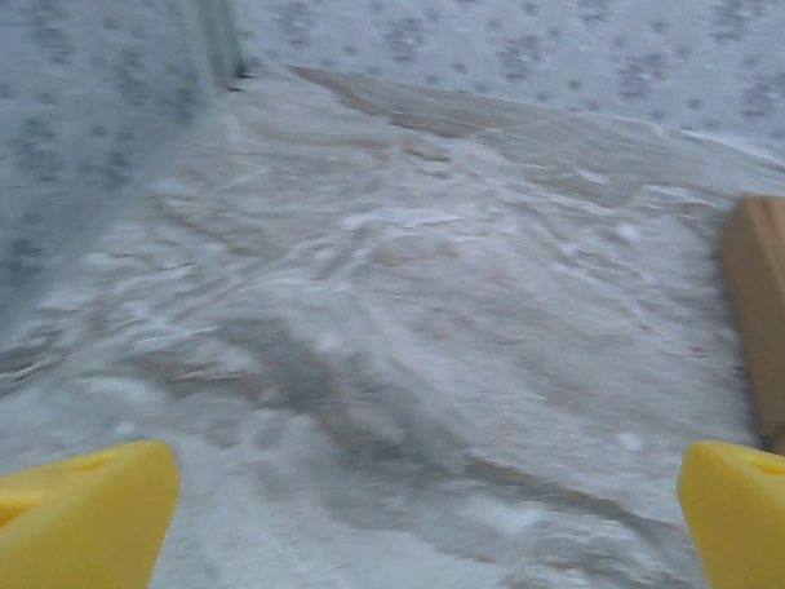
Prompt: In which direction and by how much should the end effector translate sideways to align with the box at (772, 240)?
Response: right: 21.1cm

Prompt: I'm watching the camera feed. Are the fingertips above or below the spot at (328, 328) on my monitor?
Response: below

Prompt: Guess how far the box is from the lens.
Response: 30.4cm

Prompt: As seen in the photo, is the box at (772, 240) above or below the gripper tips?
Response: above

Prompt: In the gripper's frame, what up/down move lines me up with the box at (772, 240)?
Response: down: 3.8cm

